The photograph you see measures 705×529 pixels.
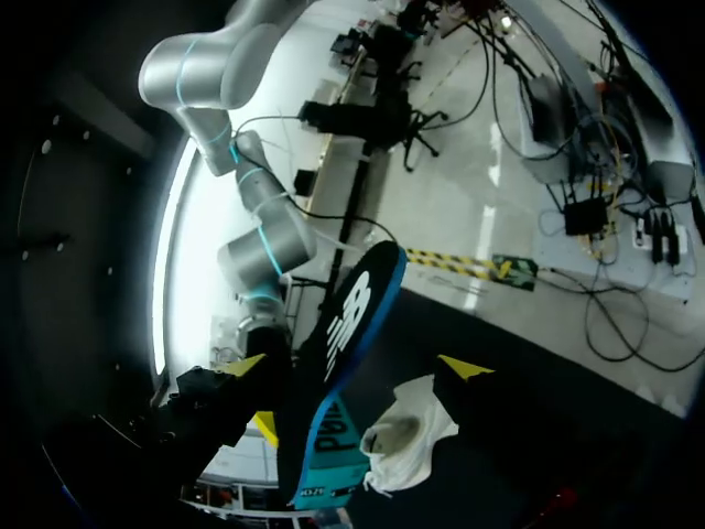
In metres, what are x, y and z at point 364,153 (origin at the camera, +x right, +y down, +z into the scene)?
(0.160, -1.741, 3.166)

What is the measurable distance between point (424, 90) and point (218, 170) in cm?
257.7

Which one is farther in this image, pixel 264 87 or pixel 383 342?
pixel 264 87

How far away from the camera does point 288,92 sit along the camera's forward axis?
2624mm

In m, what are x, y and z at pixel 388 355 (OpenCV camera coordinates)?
(0.078, 0.189, 0.492)

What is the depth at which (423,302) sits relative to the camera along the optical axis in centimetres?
43.0

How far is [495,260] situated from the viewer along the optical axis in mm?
1066

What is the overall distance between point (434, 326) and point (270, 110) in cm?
353.8

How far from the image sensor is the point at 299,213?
392mm

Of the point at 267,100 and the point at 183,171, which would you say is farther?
the point at 267,100

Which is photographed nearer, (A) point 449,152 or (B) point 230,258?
(B) point 230,258

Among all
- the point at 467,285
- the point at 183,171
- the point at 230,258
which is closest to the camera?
the point at 230,258

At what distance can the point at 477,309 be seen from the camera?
3.677ft

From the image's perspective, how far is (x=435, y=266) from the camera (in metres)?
1.53

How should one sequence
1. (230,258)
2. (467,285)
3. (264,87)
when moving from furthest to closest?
(264,87)
(467,285)
(230,258)

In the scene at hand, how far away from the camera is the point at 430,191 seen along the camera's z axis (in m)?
1.72

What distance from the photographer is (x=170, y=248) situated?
98.55 inches

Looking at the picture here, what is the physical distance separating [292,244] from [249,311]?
0.13m

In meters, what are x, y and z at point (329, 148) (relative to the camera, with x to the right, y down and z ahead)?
(-0.264, -1.378, 2.362)

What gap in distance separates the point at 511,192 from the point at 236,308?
326.3 centimetres

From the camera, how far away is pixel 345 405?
2.030ft

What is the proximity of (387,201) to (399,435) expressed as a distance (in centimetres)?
237.3

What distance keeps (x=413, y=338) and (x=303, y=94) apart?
12.081 feet
